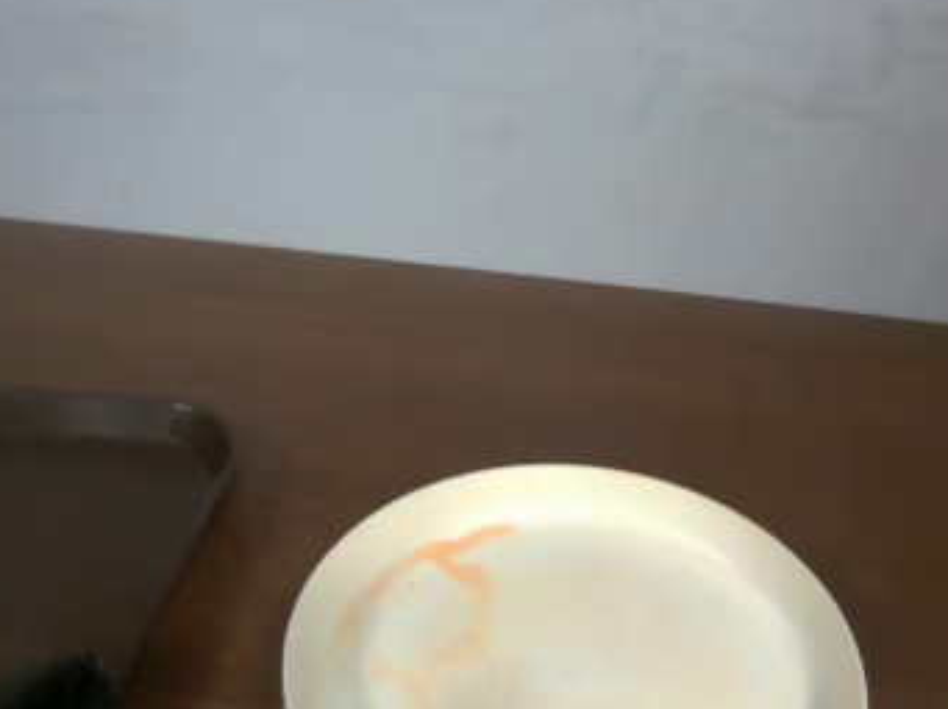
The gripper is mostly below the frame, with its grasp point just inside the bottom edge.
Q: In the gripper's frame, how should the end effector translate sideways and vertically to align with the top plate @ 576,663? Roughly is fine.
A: 12 mm right, 152 mm down
